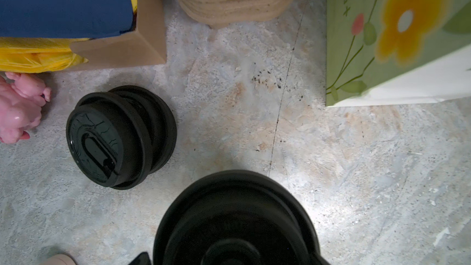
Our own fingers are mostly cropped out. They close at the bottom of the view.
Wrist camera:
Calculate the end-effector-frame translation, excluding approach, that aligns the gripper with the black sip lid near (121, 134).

87mm to the left / 34mm up

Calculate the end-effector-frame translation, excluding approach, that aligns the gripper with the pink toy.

202mm to the left / 47mm up

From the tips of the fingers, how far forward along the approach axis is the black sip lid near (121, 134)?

85mm

